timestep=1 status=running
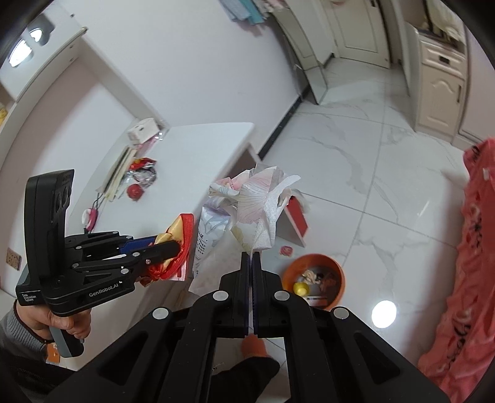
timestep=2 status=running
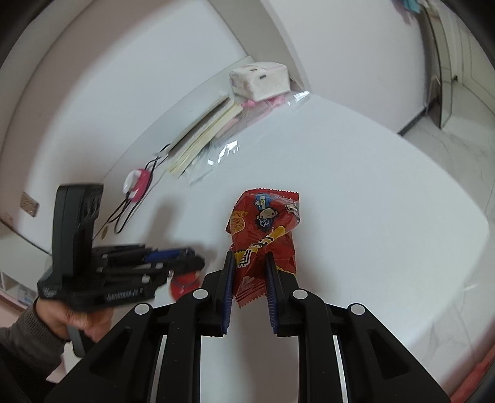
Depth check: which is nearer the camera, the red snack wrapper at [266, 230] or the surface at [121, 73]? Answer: The red snack wrapper at [266, 230].
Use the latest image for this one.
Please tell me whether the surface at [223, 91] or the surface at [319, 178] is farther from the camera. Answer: The surface at [223, 91].
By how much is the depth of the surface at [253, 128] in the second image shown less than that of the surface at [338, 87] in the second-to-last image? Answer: 1.096 m.
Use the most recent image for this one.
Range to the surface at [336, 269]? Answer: About 0.163 m.
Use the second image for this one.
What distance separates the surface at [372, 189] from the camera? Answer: About 0.179 m.
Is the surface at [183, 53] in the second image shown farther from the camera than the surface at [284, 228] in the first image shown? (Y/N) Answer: N.
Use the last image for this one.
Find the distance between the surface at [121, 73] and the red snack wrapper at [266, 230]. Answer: About 0.487 m.
